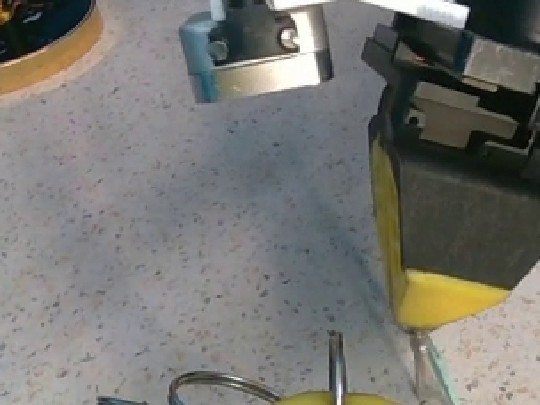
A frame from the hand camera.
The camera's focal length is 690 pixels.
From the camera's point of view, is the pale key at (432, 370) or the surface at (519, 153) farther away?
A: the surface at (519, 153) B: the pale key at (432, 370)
B: the pale key at (432, 370)
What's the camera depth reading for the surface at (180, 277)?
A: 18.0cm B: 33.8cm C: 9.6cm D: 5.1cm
B: 33.8cm
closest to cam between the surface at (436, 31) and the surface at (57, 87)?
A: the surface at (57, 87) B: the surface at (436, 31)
B: the surface at (436, 31)
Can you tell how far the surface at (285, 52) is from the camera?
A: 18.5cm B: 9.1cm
A: 18.5cm
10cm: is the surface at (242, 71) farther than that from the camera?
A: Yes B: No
A: Yes
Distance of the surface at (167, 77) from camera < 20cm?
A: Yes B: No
B: No
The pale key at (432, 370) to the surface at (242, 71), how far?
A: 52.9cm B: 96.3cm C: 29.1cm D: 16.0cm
D: 16.0cm
